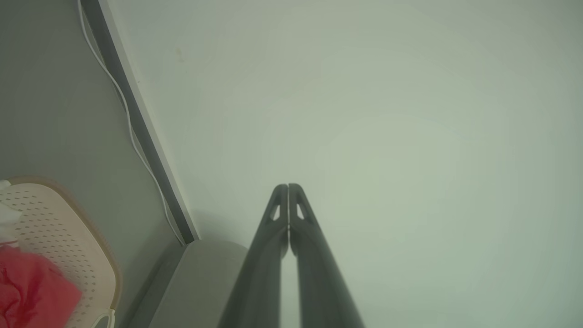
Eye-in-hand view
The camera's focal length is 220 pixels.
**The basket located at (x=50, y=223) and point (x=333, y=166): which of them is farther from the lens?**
Point (x=333, y=166)

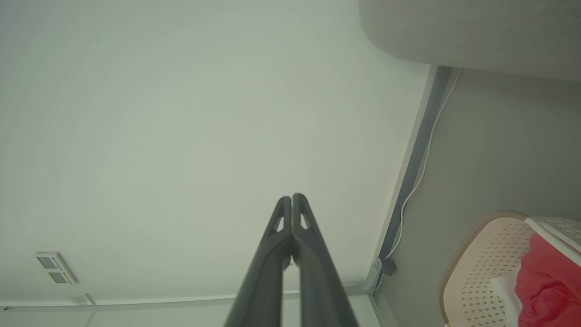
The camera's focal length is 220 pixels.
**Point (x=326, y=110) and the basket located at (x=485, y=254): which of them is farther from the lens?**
Point (x=326, y=110)

